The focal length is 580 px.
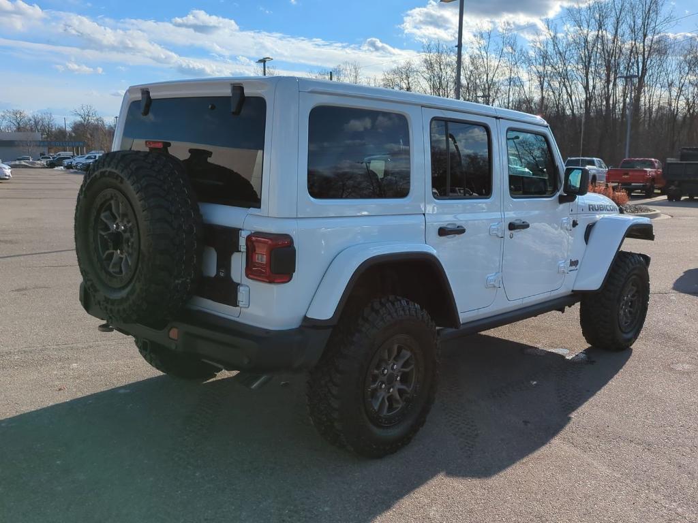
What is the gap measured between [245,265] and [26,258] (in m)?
7.59

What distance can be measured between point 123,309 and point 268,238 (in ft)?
2.84

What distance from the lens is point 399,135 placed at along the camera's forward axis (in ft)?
11.2

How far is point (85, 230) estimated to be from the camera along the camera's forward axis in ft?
10.5

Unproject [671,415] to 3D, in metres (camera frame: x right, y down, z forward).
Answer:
(2.25, 1.08, 4.01)

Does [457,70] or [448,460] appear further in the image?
[457,70]

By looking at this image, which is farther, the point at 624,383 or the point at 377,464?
the point at 624,383

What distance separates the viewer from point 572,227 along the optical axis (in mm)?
4781

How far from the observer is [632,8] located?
46.3m

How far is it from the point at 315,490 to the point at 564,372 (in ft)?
8.98

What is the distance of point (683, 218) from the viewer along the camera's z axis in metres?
17.6

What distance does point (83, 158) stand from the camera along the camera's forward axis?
61.7 meters

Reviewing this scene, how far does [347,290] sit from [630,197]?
2918cm

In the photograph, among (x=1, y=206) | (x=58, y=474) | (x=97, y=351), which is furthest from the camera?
(x=1, y=206)

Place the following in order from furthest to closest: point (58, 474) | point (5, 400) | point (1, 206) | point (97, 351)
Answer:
point (1, 206) → point (97, 351) → point (5, 400) → point (58, 474)

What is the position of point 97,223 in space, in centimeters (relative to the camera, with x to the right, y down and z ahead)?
(-139, -21, 317)

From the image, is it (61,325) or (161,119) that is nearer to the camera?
(161,119)

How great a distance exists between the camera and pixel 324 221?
2959 mm

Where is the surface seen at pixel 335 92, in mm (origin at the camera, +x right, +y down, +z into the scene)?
(-70, -892, 3041)

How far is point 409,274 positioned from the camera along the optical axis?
11.8 feet

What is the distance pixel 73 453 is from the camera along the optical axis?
3299 mm

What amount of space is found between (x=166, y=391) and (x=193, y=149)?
1.92 m

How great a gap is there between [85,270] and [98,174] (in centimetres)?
57
